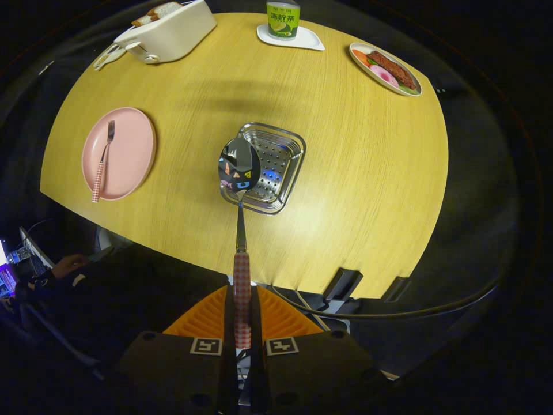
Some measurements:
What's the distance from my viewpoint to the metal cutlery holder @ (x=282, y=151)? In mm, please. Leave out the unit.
281
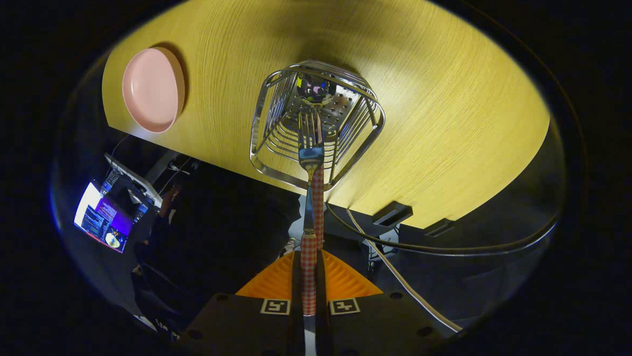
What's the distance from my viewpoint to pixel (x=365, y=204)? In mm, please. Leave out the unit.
325
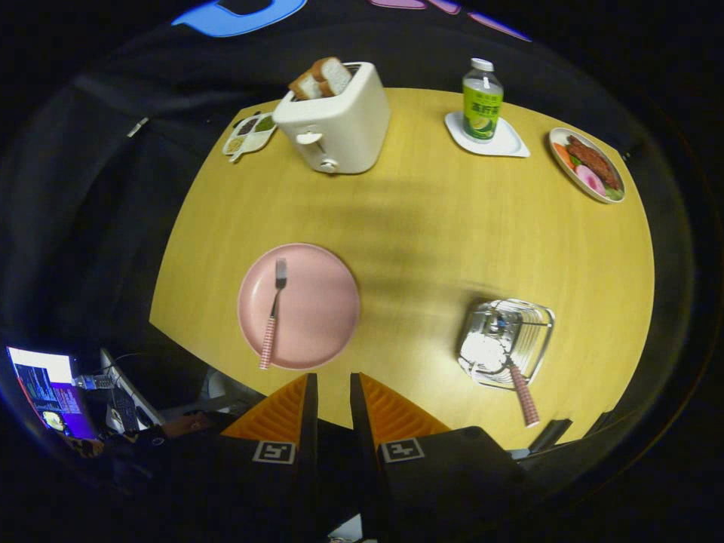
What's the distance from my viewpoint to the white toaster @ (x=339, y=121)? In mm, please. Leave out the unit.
259
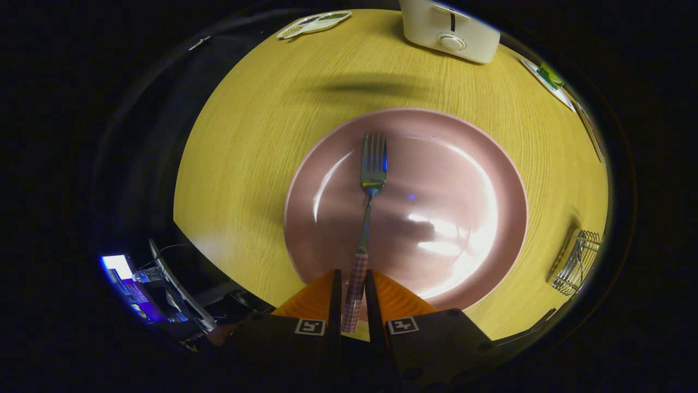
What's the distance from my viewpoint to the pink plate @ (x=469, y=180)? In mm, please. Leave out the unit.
128
